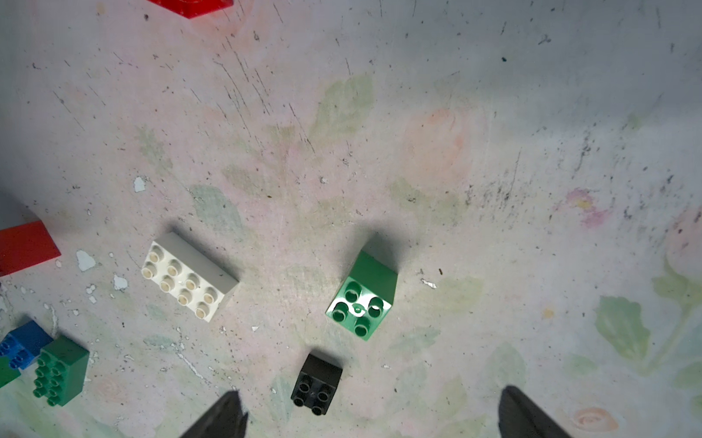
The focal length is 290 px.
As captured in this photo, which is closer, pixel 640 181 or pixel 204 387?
pixel 640 181

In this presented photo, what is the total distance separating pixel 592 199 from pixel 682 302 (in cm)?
8.6

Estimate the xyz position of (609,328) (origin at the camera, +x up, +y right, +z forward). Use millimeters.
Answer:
(-68, 172, 183)

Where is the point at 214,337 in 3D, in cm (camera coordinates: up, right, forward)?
(-9.9, -12.1, 26.3)

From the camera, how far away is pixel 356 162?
0.19m

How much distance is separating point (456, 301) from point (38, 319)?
1.338ft

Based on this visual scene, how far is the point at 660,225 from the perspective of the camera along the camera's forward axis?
0.16 meters

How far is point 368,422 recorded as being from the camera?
0.822ft

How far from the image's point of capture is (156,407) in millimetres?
308

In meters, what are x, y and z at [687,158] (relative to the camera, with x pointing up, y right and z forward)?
(0.031, 0.182, 0.151)

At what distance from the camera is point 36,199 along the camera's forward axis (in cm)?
26.6

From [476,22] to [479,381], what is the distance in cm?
22.4

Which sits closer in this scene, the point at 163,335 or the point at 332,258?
the point at 332,258

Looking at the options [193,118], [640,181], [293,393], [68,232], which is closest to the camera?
[640,181]

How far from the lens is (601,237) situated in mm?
171

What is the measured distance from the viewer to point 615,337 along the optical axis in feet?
0.60

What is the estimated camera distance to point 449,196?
0.607 ft

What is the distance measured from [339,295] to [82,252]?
0.817ft

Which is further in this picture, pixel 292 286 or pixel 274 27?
pixel 292 286

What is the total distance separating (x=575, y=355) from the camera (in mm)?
193

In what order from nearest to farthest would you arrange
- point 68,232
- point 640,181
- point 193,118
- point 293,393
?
point 640,181 < point 193,118 < point 293,393 < point 68,232

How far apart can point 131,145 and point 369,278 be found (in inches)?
7.88

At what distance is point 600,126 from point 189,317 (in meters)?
0.33
